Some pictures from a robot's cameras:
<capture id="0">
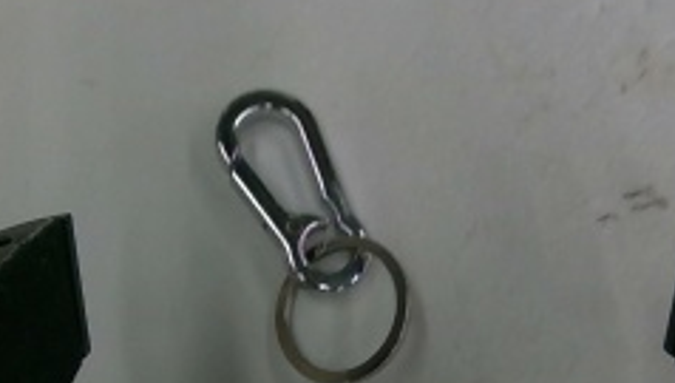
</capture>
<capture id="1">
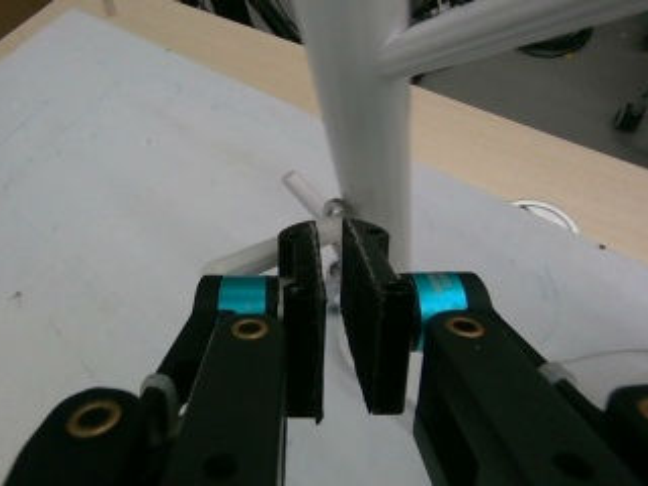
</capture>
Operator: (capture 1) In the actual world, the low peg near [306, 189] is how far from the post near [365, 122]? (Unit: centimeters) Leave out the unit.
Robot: 7.8
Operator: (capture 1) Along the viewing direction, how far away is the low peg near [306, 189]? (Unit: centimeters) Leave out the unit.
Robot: 17.1
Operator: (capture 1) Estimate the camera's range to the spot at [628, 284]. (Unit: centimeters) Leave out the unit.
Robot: 24.7
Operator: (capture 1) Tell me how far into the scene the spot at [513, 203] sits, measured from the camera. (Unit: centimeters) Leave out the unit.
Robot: 29.5
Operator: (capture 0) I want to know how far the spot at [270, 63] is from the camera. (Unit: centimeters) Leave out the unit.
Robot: 14.9
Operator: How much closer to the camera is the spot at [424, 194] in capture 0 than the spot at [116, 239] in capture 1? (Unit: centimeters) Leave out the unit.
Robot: 17.3
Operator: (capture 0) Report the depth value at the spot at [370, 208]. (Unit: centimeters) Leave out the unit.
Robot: 13.8
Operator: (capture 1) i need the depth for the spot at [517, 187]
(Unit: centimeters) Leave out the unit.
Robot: 30.3
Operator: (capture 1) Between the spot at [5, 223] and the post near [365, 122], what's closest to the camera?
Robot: post near [365, 122]
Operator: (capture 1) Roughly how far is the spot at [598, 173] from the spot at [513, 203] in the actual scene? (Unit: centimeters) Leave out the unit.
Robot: 6.3
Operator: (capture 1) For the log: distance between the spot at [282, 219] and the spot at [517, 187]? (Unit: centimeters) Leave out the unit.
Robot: 15.7
